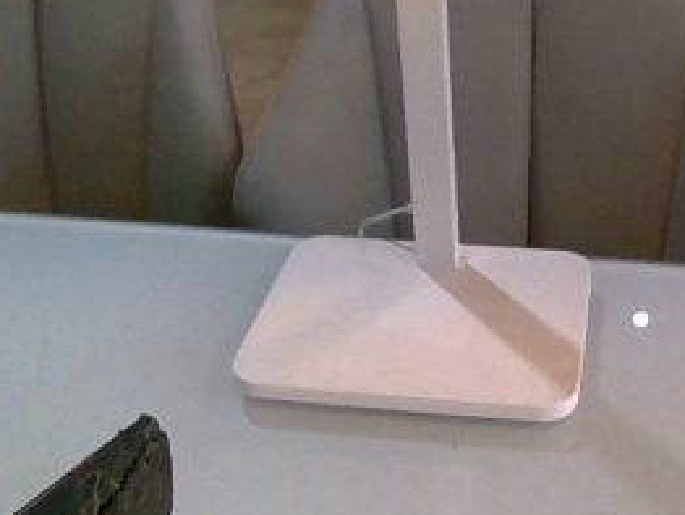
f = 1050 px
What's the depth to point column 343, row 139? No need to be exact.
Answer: Approximately 91 cm.
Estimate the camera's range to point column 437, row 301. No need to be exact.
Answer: I'd estimate 73 cm.
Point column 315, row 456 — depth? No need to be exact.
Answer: Approximately 65 cm.
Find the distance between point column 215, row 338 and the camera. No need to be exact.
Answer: It's about 76 cm away.
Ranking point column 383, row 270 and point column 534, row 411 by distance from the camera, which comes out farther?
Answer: Point column 383, row 270, I'd say.
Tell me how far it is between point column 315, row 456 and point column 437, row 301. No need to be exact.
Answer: I get 14 cm.
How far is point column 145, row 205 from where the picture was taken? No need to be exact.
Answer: The camera is 104 cm from point column 145, row 205.
